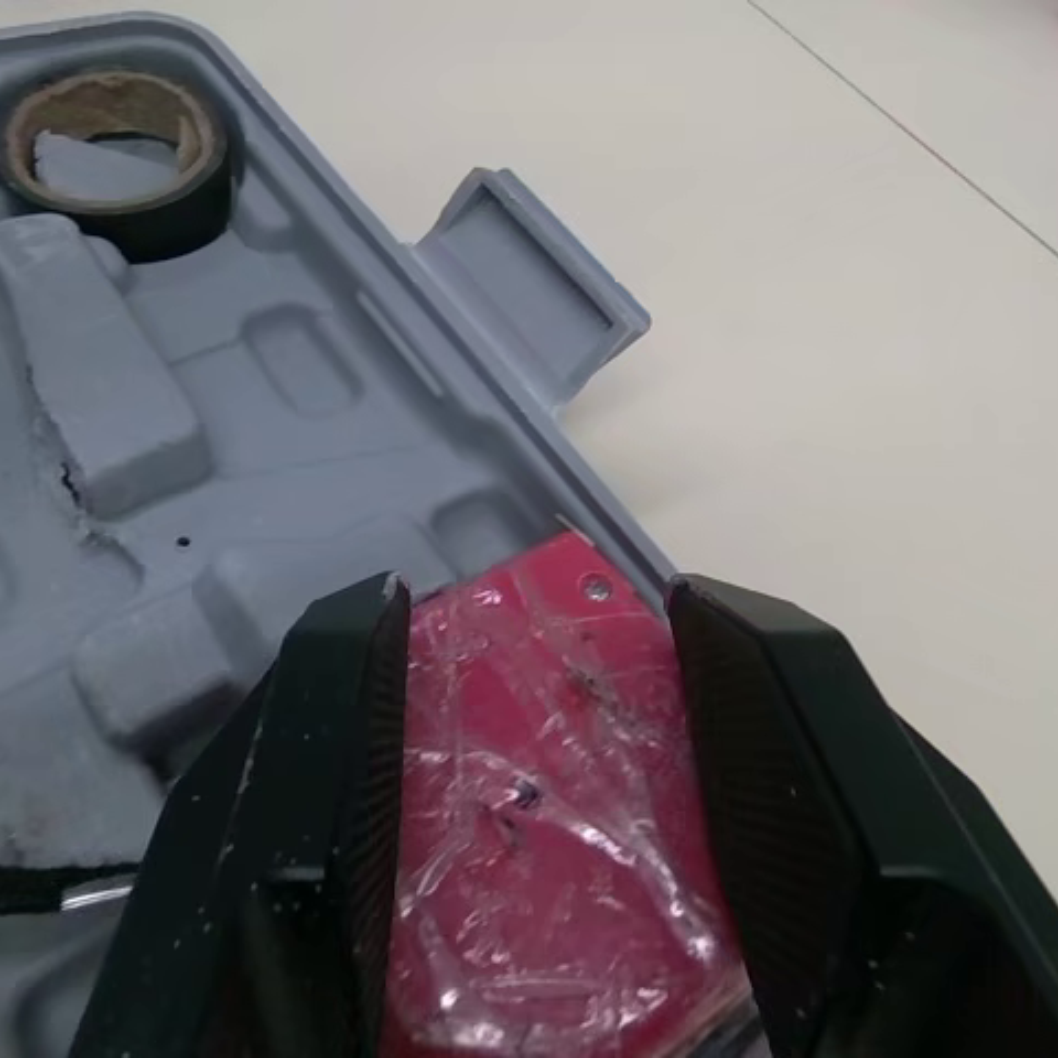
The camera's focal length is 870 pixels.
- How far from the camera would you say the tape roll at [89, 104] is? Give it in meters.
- 0.161m.
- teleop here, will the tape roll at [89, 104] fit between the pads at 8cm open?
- Yep.
